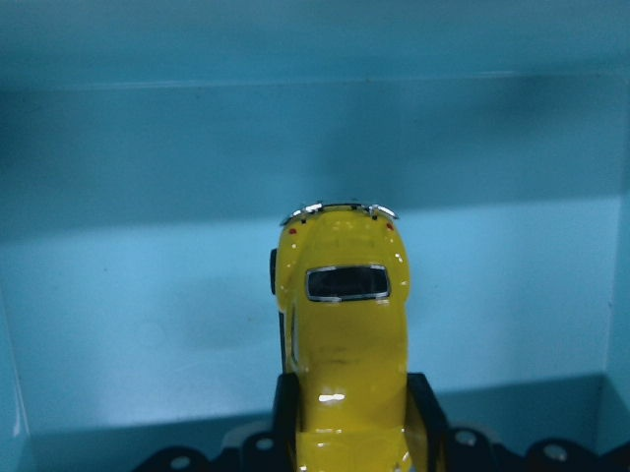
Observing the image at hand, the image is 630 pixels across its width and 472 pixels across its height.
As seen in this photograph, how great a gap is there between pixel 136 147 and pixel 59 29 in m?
0.080

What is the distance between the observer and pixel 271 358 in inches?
8.84

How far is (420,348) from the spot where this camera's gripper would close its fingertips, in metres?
0.083

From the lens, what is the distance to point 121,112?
19.5cm

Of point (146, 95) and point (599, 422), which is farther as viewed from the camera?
point (599, 422)

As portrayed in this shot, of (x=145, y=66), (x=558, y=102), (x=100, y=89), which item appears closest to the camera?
(x=145, y=66)

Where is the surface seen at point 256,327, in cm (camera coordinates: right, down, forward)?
(-2.9, 4.4, 22.0)

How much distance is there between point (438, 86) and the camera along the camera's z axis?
0.683 ft

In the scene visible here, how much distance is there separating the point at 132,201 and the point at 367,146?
108 mm

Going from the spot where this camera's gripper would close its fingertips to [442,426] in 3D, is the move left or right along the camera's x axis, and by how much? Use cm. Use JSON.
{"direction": "right", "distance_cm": 2.0}

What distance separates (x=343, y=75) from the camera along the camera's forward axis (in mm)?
195

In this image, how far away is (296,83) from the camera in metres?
0.202

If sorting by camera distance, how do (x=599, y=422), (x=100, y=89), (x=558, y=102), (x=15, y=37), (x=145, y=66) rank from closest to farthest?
(x=15, y=37) < (x=145, y=66) < (x=100, y=89) < (x=558, y=102) < (x=599, y=422)

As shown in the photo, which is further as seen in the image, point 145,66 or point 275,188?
point 275,188

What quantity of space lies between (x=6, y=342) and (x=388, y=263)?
178 millimetres

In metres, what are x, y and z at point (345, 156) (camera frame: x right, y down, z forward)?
(0.013, -0.036, 0.209)

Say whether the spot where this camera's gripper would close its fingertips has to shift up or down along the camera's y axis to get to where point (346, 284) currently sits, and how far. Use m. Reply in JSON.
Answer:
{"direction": "up", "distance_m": 0.043}

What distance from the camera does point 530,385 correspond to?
9.56 inches

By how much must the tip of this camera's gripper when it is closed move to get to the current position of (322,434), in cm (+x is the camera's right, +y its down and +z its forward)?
(-1.0, -0.2, -3.2)

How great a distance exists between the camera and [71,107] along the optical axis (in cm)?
19.3

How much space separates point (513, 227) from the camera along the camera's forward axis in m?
0.224

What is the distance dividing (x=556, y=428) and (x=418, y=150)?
0.565ft

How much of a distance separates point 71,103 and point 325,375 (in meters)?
0.155

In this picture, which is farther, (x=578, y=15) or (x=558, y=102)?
(x=558, y=102)

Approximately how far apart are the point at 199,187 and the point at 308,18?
4.03 inches

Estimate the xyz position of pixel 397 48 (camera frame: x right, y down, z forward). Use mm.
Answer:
(28, -66, 160)

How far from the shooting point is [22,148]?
0.194m
